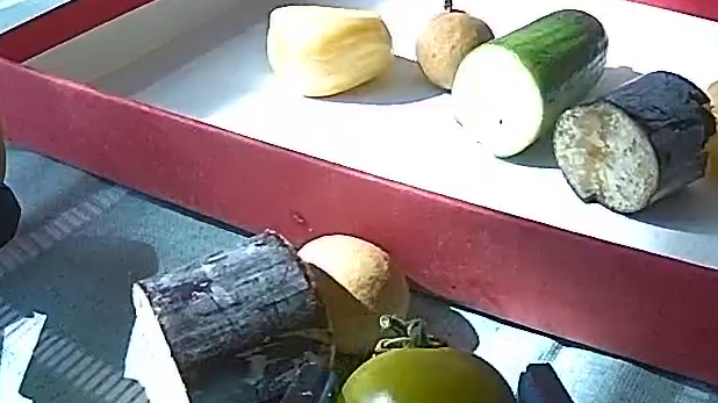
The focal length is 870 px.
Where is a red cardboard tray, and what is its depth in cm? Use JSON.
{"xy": [667, 294], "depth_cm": 17.5}
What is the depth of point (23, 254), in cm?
23.0
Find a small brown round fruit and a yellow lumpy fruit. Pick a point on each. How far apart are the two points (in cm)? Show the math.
Small brown round fruit: at (452, 44), depth ≈ 29.3 cm
Yellow lumpy fruit: at (330, 52), depth ≈ 29.1 cm
Offset across the image ≈ 4.1 cm
Depth offset = 29.3 - 29.1 = 0.2 cm
Distance = √(offset across the image² + depth offset²) = √(4.1² + 0.2²) = 4.1 cm
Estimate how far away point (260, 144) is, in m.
0.21
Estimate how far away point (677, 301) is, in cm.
17.5
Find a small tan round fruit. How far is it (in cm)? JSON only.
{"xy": [359, 282], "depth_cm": 18.8}
